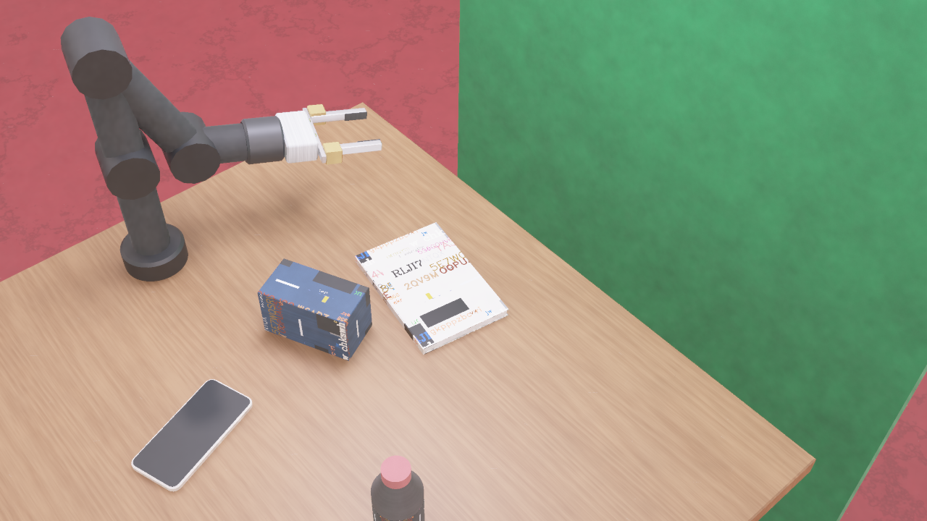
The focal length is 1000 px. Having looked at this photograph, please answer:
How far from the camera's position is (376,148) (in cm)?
132.9

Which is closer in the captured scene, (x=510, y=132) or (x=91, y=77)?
(x=91, y=77)

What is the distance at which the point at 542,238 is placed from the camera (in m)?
1.78

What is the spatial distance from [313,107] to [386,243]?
210 millimetres

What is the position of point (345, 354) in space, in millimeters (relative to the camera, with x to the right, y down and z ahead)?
(-146, 116, 1232)

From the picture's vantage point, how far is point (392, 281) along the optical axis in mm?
1314

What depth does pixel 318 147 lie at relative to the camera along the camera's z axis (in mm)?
1304

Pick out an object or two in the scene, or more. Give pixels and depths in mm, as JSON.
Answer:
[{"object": "bottle", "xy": [397, 492], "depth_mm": 985}, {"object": "box", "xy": [316, 309], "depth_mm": 1199}]

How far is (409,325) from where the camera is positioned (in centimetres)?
126.4

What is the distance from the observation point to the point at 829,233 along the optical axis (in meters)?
1.26

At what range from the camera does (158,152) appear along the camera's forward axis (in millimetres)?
2591

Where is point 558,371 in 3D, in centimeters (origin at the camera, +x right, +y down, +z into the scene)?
(11.7, 13.7, 123.2)

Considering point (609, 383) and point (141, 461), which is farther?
point (609, 383)

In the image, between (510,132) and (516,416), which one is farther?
(510,132)

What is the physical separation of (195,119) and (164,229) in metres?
0.15

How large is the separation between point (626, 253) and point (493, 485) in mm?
599

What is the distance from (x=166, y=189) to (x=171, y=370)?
1.36 meters

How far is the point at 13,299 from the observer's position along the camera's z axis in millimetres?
1299
